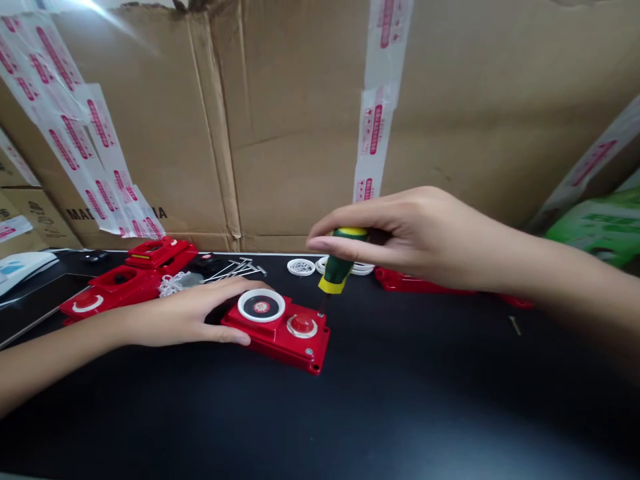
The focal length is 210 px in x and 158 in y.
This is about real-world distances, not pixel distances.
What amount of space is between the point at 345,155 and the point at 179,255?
0.391 meters

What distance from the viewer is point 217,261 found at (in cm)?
36.1

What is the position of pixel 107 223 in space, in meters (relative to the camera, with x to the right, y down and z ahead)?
(-0.454, -0.047, 0.342)

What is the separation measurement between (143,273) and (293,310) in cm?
23.5

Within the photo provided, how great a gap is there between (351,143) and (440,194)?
0.258 m

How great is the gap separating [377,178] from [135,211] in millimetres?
479

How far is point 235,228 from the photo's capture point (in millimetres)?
415

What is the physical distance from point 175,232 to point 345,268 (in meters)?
0.387

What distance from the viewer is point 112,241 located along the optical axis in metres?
0.369

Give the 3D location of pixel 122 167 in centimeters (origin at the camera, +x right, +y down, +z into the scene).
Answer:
(-35.1, -17.6, 29.2)

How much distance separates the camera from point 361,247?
0.157m

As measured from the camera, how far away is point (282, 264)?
1.311 ft

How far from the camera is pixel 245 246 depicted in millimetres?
452

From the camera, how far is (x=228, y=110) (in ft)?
0.956

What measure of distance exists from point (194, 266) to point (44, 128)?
1.297 feet

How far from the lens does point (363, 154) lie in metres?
0.374

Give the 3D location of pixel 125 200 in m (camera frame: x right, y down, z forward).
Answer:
(-0.385, -0.106, 0.329)

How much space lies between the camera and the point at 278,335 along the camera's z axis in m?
0.221
